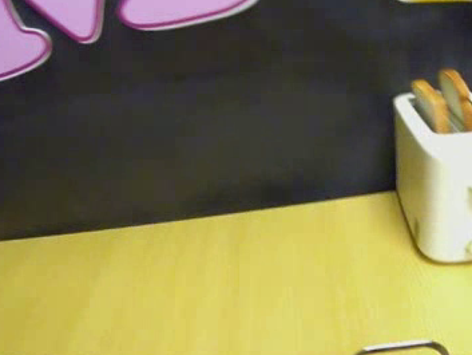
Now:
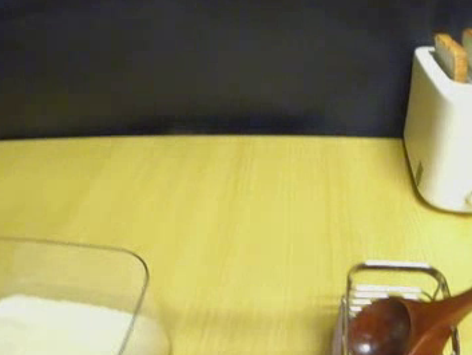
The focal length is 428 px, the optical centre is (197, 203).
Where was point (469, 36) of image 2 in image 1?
[446, 79]
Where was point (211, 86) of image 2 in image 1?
[198, 166]
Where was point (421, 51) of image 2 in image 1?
[401, 101]
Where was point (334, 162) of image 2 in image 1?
[332, 228]
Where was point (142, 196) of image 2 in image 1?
[147, 285]
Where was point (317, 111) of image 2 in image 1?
[307, 176]
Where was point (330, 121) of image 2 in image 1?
[322, 182]
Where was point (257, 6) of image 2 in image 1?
[228, 83]
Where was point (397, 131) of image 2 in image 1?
[390, 184]
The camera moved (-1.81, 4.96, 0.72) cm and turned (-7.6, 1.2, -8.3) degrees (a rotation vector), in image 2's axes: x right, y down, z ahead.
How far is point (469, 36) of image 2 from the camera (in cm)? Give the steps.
Match in image 1: (446, 79)
Lens distortion: too large to triangulate
Depth ≈ 43.7 cm
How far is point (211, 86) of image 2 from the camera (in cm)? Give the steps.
Match in image 1: (198, 166)
Lens distortion: too large to triangulate
Depth ≈ 59.0 cm
